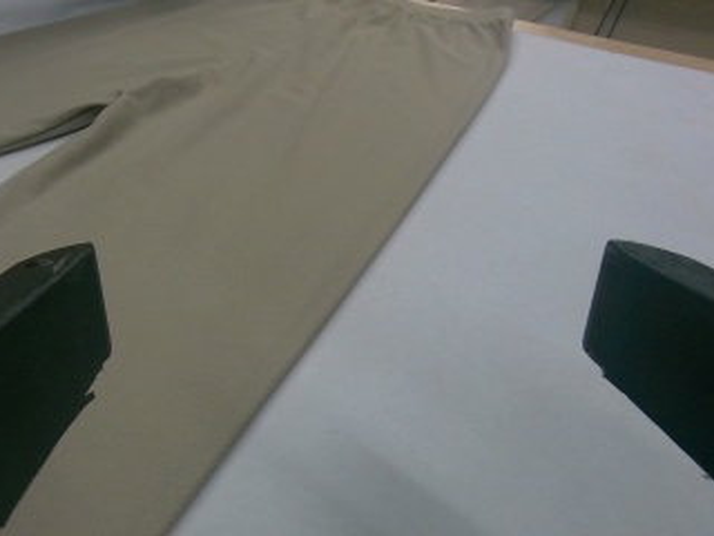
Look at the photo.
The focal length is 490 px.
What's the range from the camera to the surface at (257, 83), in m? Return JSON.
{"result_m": 0.312}

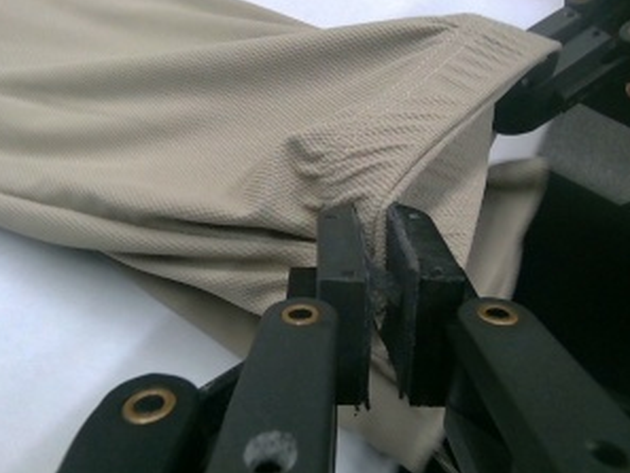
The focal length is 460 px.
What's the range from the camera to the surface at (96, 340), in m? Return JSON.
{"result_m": 0.151}

